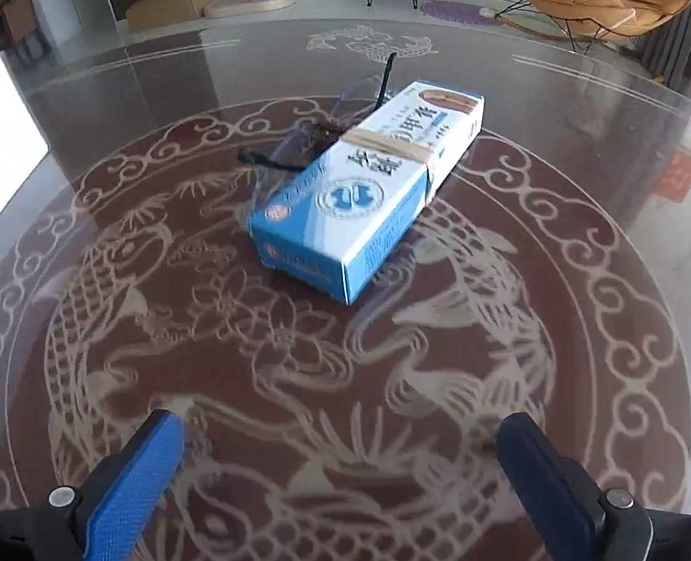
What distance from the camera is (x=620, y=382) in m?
0.12

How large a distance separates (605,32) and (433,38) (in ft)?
5.13

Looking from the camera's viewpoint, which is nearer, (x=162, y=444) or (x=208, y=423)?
(x=162, y=444)

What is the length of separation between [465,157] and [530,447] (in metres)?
0.15

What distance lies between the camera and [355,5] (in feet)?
6.23

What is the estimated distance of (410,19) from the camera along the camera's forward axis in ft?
5.53

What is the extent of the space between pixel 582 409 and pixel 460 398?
0.157 feet

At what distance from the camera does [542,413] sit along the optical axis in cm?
11.6

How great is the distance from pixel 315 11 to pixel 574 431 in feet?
7.88

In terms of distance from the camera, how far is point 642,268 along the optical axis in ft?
0.49

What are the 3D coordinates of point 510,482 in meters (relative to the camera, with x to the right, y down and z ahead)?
(0.048, 0.058, 0.094)

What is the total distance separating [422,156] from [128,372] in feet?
0.48

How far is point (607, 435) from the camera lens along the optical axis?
10.8 centimetres

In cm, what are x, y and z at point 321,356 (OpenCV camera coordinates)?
(-0.8, 2.7, 13.3)

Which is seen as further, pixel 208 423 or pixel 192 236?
pixel 192 236

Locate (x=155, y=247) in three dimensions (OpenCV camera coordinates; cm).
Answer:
(-8.9, -1.7, 16.7)

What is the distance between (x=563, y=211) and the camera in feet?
0.56

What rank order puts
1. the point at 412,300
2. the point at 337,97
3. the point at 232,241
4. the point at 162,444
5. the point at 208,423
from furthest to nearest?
1. the point at 337,97
2. the point at 232,241
3. the point at 412,300
4. the point at 208,423
5. the point at 162,444

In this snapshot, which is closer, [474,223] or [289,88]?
[474,223]

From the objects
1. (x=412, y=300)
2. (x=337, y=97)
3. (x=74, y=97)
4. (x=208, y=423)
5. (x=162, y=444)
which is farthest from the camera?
(x=74, y=97)

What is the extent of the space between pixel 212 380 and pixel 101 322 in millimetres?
64

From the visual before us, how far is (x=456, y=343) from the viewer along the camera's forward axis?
13.3 centimetres

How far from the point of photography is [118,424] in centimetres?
11.9
